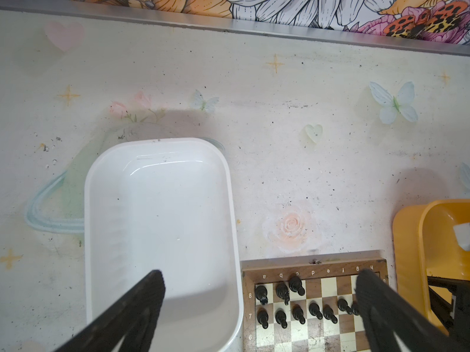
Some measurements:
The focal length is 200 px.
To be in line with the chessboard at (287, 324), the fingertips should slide 0.038 m right.
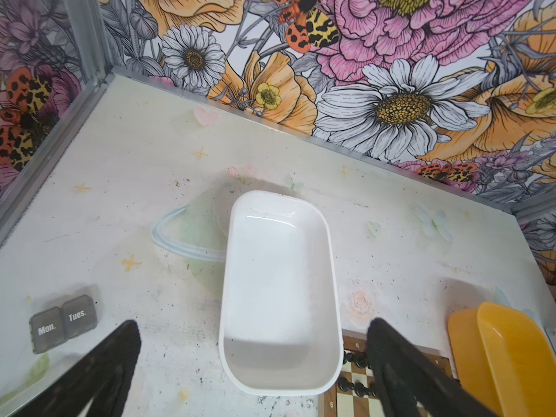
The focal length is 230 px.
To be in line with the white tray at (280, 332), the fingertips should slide 0.041 m right.
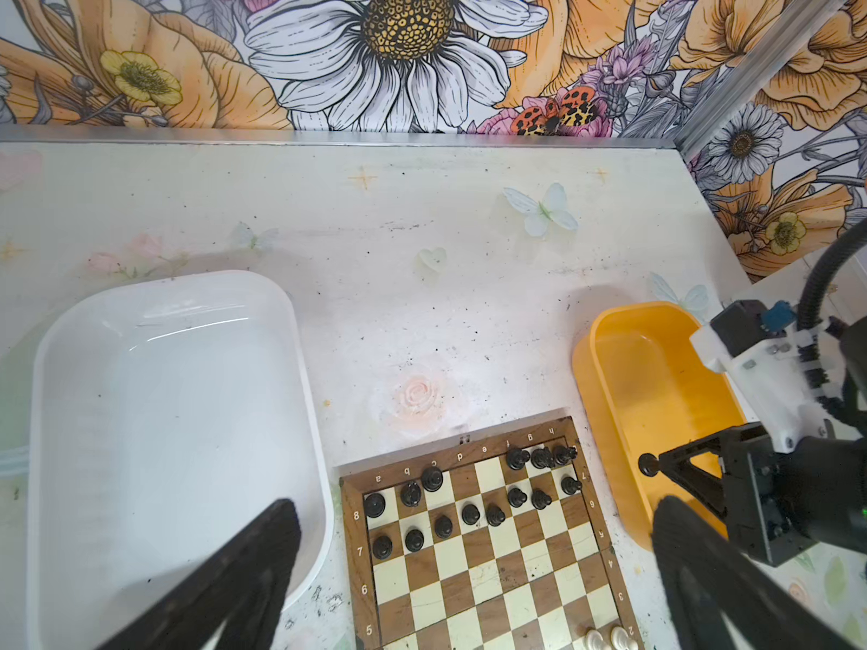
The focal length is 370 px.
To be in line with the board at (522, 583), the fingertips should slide 0.041 m right.
